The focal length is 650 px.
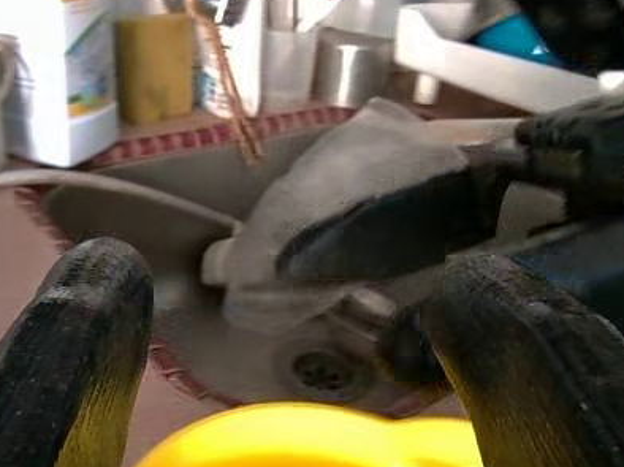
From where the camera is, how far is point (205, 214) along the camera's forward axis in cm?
56.7

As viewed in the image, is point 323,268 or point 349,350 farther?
point 349,350

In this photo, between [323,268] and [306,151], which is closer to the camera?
[323,268]

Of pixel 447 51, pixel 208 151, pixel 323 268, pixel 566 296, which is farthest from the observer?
pixel 447 51

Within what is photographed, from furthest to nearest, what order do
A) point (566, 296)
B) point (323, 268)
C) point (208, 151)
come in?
point (208, 151)
point (323, 268)
point (566, 296)

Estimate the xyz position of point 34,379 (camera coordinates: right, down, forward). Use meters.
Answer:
(-0.028, 0.015, 0.063)

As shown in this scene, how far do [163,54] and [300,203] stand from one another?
0.583ft

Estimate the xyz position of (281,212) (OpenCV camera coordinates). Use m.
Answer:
(-0.029, -0.019, 0.566)

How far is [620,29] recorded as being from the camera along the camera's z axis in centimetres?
15.8

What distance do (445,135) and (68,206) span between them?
0.338m

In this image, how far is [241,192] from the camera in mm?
604

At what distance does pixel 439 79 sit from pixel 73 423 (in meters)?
0.655

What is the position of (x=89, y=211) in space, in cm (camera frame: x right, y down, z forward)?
(-17.4, -1.8, 48.5)

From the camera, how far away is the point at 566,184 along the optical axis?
0.174 meters

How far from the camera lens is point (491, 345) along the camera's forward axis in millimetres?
90

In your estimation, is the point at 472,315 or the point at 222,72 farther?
the point at 222,72

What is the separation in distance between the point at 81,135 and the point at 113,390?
1.377 feet

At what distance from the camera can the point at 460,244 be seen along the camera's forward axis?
20.4 centimetres

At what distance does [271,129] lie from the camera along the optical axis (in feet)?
1.995

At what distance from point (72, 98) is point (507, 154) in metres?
0.344

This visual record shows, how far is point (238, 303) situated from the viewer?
1.719 feet

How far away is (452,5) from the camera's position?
0.713 m

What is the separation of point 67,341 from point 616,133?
0.464 ft
